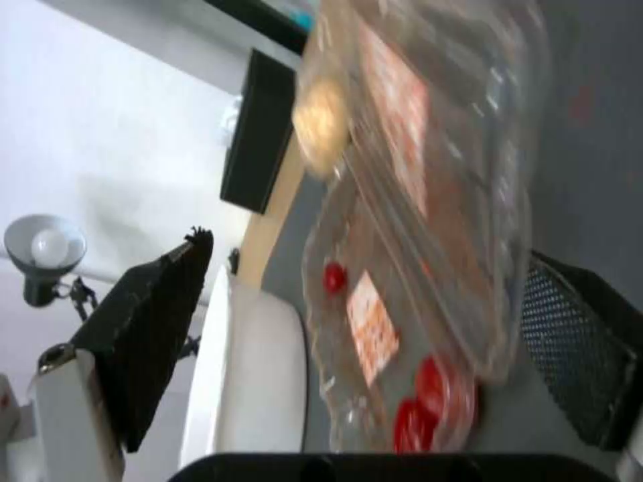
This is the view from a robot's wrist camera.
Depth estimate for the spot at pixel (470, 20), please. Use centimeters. The spot at pixel (470, 20) sits about 20.6 centimeters away.
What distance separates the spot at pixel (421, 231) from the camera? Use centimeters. Around 21.1 centimeters.
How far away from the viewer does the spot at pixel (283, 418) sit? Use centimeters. That's 29.7 centimeters.
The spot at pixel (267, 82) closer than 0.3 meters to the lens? no
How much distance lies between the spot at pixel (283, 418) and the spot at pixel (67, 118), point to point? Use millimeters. Best guess: 705 millimeters.
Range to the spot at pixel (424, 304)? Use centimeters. Close to 19.6 centimeters.
